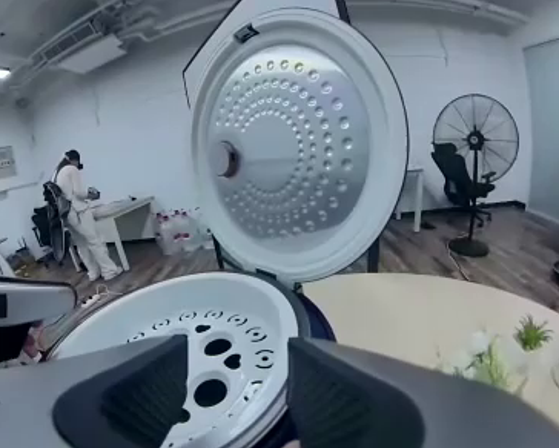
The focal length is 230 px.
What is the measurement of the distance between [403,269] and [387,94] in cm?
205.7

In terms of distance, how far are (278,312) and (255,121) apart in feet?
0.602

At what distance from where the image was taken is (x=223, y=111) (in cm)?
25.4

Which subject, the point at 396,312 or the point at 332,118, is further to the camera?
the point at 396,312

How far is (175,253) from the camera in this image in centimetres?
267.1

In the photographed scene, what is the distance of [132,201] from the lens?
2.745m

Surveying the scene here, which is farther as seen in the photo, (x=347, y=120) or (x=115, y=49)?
(x=115, y=49)

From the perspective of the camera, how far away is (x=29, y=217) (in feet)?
8.780

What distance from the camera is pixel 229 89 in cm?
23.7

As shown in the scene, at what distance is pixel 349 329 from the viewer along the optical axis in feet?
1.454

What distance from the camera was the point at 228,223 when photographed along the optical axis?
11.58 inches

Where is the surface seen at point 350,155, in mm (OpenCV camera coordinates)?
(57, -53, 178)

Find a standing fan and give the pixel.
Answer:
(476, 146)

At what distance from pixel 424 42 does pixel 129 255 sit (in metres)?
4.855

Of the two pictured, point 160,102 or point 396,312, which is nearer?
point 396,312

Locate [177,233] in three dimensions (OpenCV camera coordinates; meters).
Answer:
(-1.243, 0.123, 2.636)

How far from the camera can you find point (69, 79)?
2.373 m

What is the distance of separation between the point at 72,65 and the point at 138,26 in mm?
1118
